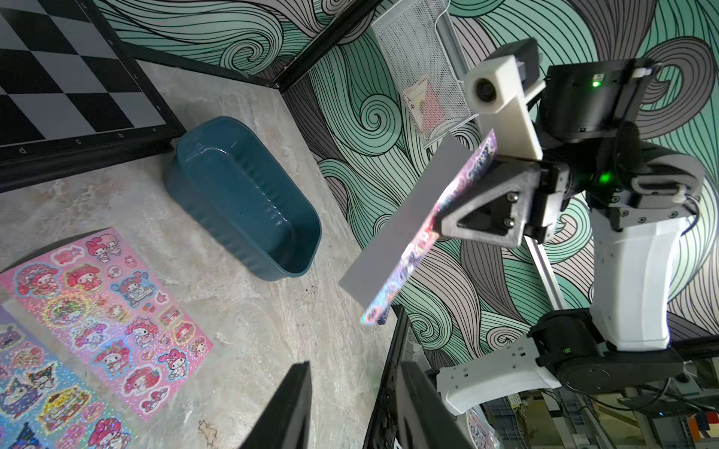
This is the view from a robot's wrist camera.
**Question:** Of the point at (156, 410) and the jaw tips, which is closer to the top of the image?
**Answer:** The jaw tips

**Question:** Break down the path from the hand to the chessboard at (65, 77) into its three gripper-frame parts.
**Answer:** Left: 29.4 cm, up: 10.2 cm, forward: 23.2 cm

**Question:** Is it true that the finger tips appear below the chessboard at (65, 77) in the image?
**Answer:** Yes

